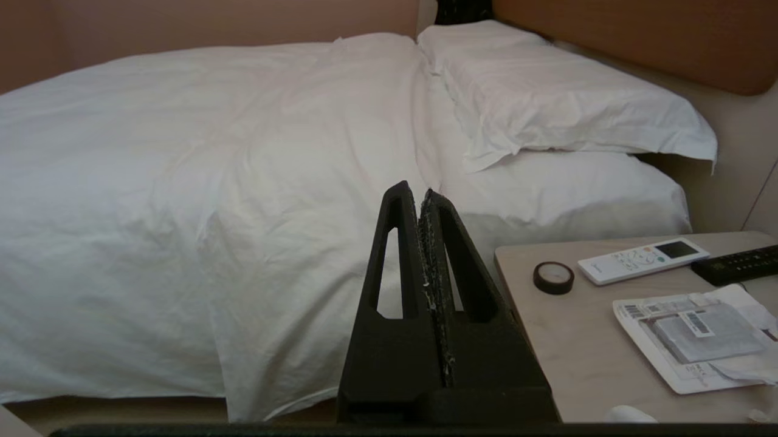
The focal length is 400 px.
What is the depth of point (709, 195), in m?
0.76
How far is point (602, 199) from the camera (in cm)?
67.5
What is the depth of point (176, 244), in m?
0.70
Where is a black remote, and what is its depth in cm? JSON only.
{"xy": [739, 265], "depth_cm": 56.9}
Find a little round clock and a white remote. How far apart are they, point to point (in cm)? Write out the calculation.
Little round clock: at (554, 278), depth: about 56.9 cm
White remote: at (642, 260), depth: about 59.5 cm
Difference in the image plane: about 14.8 cm
Depth difference = 59.5 - 56.9 = 2.6 cm
Total distance = sqrt(difference in the image plane^2 + depth difference^2) = sqrt(14.8^2 + 2.6^2) = 15.0 cm
